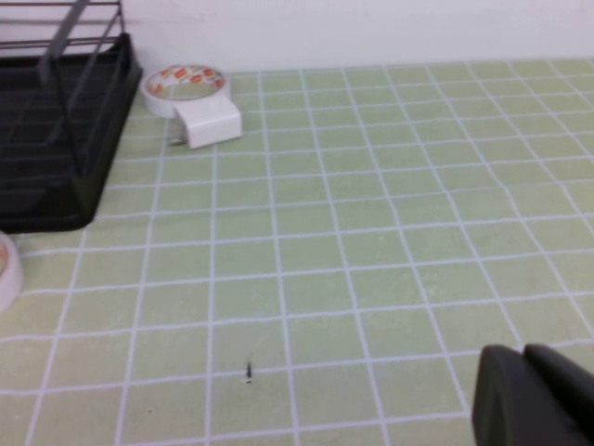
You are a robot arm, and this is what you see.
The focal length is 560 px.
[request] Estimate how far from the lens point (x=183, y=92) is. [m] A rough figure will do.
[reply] 0.61
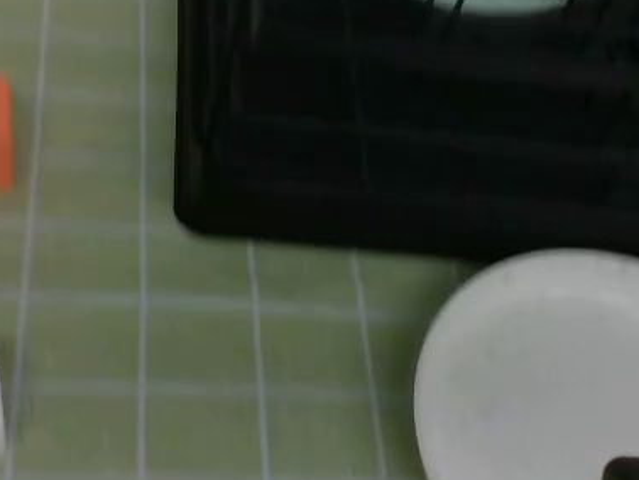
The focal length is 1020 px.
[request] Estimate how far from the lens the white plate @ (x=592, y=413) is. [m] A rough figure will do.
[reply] 0.47
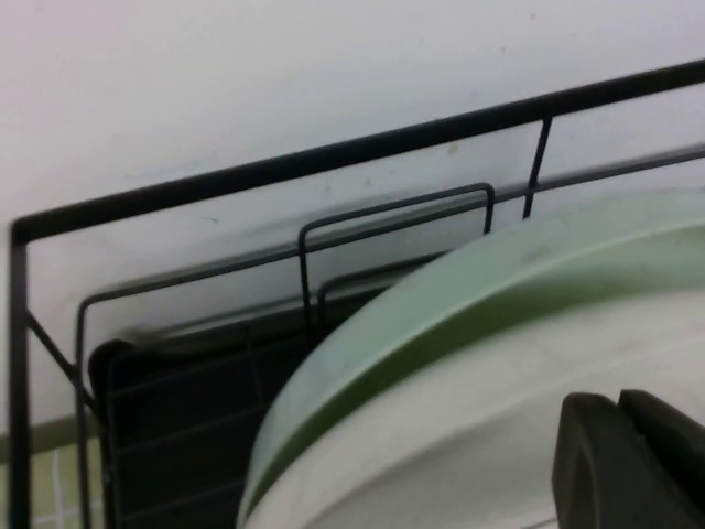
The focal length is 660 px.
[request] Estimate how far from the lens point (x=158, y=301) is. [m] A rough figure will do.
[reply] 0.34
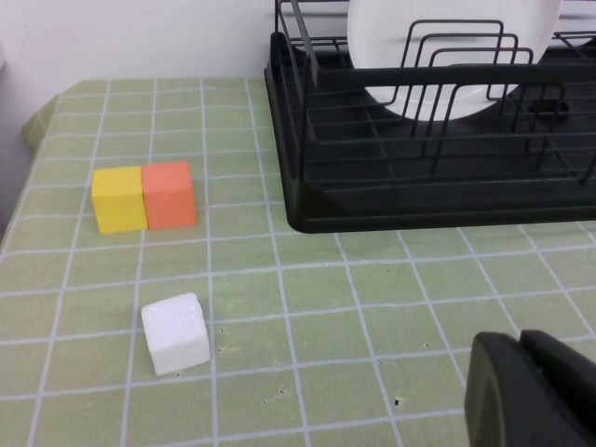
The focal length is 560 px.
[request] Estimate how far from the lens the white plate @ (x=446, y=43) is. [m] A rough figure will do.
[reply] 0.54
